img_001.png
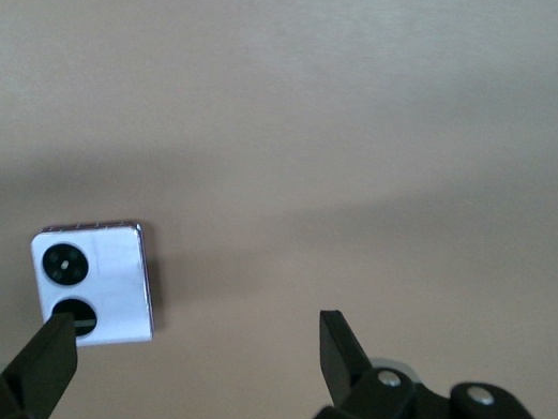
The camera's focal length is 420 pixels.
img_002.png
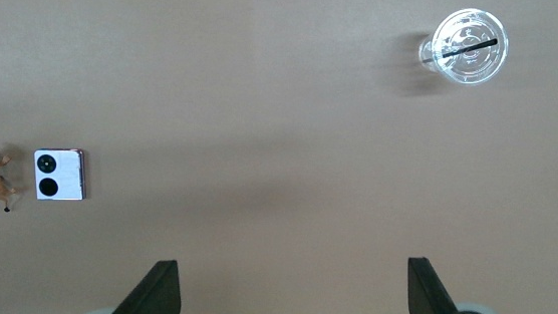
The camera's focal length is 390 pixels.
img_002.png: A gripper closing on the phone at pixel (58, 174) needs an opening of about 8.3 cm.
